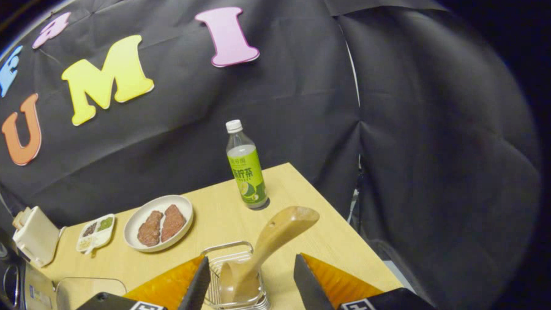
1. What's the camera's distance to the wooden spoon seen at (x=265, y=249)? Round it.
Its depth is about 14 centimetres.
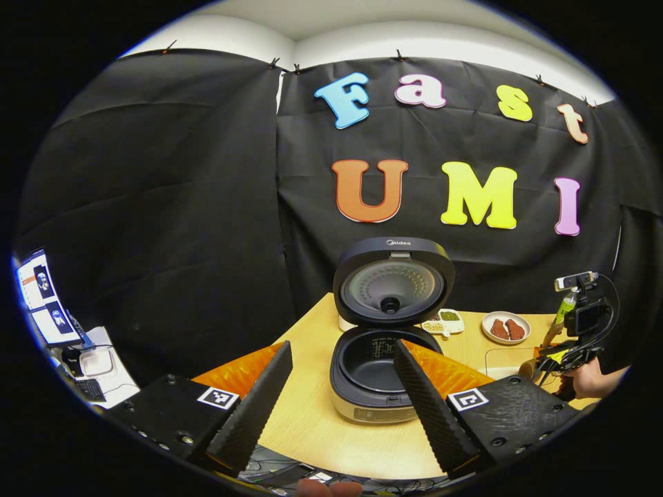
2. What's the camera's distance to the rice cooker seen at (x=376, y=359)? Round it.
Its depth is about 46 centimetres.
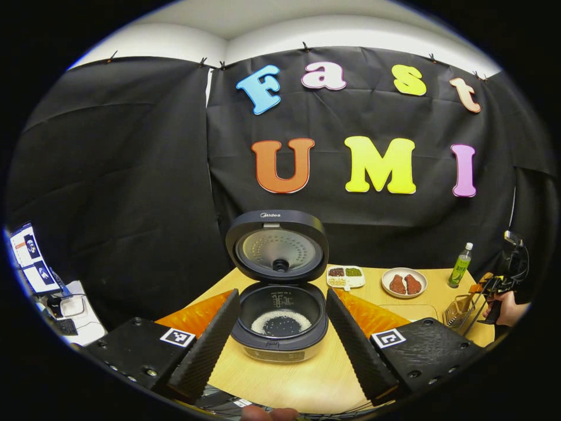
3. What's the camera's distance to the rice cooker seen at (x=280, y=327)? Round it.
Its depth is about 40 centimetres.
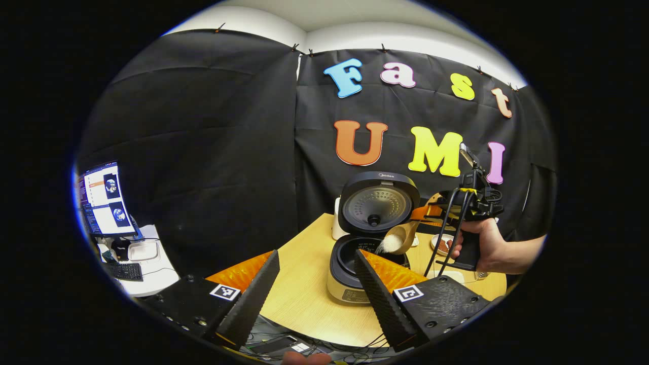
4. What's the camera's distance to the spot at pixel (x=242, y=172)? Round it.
Its depth is about 75 centimetres.
